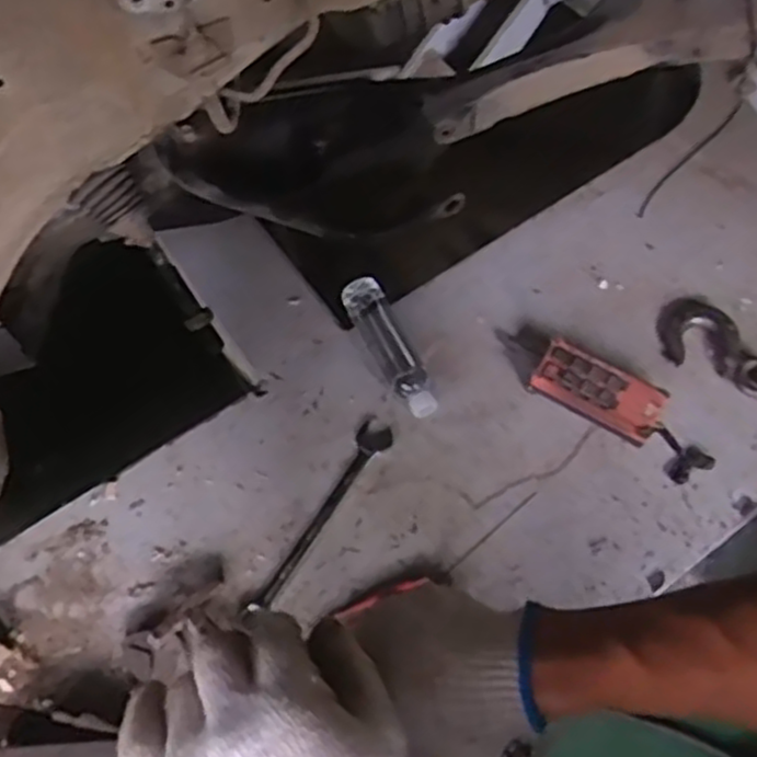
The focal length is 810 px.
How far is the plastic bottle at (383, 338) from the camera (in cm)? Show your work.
Opposite edges: (353, 280), (426, 417)
Real size across the line of sight ≈ 21.1 cm
Size in the image = √((426 − 353)² + (417 − 280)²) = 155 px
Depth = focal length × real size ÷ size in the image = 810 × 21.1 ÷ 155 = 110.3 cm
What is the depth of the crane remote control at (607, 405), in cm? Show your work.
Opposite edges: (498, 329), (713, 465)
Real size across the line of sight ≈ 32.6 cm
Size in the image = √((713 − 498)² + (465 − 329)²) = 254 px
Depth = focal length × real size ÷ size in the image = 810 × 32.6 ÷ 254 = 104.0 cm
